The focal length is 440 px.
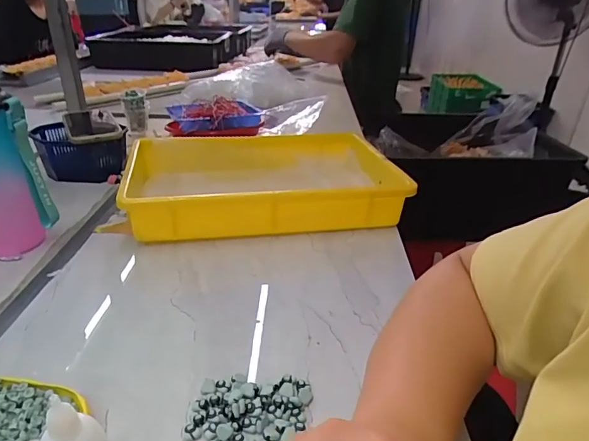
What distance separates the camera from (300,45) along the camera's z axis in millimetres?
1600

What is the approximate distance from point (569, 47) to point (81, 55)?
7.907ft

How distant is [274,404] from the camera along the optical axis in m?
0.326

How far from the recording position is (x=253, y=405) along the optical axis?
0.321 meters

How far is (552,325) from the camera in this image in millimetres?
280

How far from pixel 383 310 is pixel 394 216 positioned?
0.171m

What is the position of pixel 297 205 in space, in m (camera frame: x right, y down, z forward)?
(0.003, -0.018, 0.539)

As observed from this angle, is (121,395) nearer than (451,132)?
Yes

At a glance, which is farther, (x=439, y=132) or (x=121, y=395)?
(x=439, y=132)

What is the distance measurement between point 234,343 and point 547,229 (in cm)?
26.0

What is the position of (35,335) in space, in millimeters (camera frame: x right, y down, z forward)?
(-234, 104, 376)

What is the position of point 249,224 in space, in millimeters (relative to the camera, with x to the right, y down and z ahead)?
(-56, 6, 541)

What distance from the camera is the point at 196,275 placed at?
0.481m

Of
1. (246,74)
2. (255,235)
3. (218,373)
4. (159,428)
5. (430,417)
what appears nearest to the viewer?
(430,417)

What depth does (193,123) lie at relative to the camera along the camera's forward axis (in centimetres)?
80.2

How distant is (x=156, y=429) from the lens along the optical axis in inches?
12.35

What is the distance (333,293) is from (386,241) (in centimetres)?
13.7

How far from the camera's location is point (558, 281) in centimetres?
27.0

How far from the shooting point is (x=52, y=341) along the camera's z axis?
0.368 metres

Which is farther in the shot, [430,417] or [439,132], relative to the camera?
[439,132]

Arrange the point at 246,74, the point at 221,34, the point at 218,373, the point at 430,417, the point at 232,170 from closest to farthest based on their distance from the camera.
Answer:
the point at 430,417, the point at 218,373, the point at 232,170, the point at 246,74, the point at 221,34

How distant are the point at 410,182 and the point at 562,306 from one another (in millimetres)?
309

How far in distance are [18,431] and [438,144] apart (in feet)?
4.466
